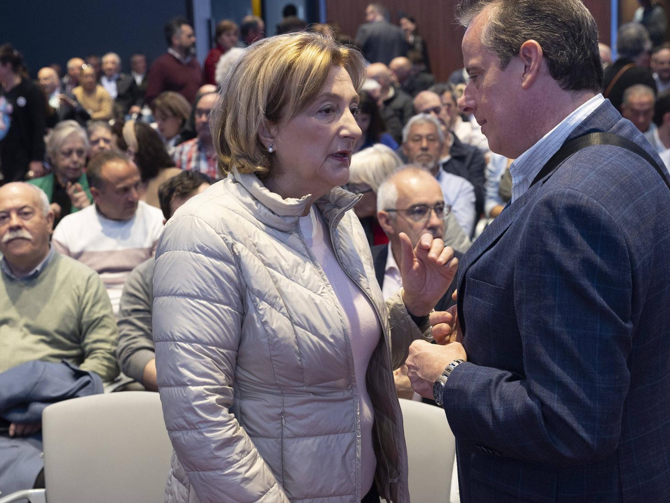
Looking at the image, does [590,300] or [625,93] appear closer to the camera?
[590,300]

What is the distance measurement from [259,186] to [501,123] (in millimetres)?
463

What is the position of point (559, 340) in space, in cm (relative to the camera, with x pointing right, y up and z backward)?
(30, -12, -113)

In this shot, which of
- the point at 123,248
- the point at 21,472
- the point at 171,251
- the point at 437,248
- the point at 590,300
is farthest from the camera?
the point at 123,248

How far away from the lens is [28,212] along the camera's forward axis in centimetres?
314

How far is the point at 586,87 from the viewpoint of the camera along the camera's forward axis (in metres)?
1.27

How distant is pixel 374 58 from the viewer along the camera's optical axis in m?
9.42

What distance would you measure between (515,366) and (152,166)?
3.74 meters

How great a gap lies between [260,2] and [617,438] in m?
13.9

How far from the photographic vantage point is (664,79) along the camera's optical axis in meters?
7.91

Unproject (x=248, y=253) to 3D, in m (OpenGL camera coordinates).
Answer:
(-0.15, 0.00, -1.45)

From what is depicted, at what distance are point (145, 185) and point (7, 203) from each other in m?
1.59

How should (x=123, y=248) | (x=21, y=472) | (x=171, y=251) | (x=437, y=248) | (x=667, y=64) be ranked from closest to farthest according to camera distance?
(x=171, y=251) < (x=437, y=248) < (x=21, y=472) < (x=123, y=248) < (x=667, y=64)

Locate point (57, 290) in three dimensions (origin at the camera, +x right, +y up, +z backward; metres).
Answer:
(-1.02, -0.14, -3.06)

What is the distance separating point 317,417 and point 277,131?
0.53 metres

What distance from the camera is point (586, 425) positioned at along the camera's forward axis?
1141mm

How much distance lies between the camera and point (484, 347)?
4.24 feet

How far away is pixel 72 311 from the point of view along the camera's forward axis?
3.04 meters

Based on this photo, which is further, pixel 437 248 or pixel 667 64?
pixel 667 64

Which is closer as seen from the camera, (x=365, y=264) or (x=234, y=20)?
(x=365, y=264)

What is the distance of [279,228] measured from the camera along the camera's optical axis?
1.53 metres

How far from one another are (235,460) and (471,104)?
2.32ft

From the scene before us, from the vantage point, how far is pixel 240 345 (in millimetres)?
1470
